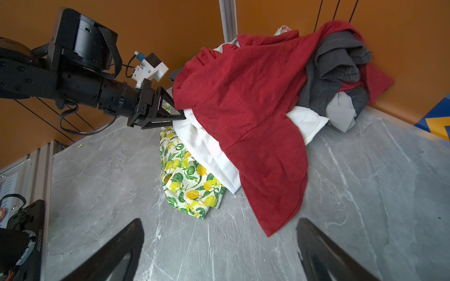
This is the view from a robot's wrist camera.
Along the gripper's pointing direction, how far is the fingertip plane from the dark grey fabric located at (341, 52)? Tell me briefly. Answer: 26.0 cm more.
how much do we shift the wrist sideways to center the fingers on the dark grey fabric located at (341, 52)
Tell me briefly. Answer: It's 22.8 cm right.
image from the wrist: is it up or down to get on the dark grey fabric located at (341, 52)
Tell me briefly. Answer: Up, as the camera sees it.
